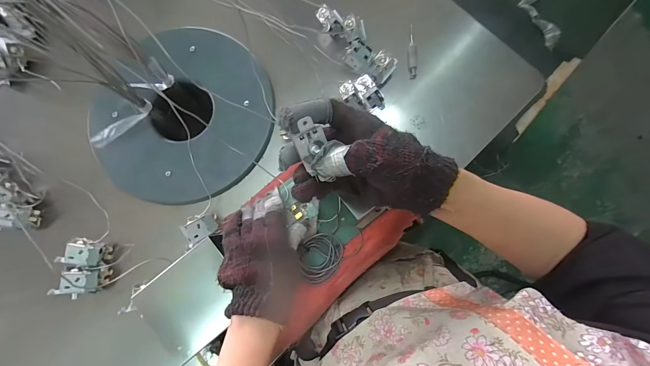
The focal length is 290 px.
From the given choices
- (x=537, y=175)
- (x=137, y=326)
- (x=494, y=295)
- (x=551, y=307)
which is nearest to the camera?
(x=551, y=307)

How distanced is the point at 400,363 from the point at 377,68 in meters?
0.410

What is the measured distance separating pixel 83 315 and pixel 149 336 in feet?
0.472

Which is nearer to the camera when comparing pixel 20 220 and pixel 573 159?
pixel 20 220

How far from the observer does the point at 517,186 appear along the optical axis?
4.441 feet

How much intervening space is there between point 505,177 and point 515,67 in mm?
992

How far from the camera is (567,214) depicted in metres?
0.320

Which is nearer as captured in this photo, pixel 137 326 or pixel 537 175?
pixel 137 326

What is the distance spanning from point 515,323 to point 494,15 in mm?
887

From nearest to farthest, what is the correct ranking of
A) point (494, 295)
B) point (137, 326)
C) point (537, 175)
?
point (494, 295) < point (137, 326) < point (537, 175)

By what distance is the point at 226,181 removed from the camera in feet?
1.597

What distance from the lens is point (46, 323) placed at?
552mm

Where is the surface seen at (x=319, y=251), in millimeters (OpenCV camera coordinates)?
(-8, 107, 461)

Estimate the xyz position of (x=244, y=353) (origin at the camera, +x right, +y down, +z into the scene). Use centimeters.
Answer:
(-8.5, 17.9, 31.0)

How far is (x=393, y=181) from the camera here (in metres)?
0.258

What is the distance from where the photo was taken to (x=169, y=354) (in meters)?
0.682

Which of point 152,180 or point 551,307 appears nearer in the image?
point 551,307

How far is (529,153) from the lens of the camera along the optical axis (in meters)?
1.329

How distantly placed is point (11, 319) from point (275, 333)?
1.766ft

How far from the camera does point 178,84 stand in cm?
51.9

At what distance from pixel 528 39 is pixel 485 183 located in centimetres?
74.6

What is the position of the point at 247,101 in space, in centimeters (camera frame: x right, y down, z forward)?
(-13.5, -14.3, 51.6)

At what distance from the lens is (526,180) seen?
4.409 feet
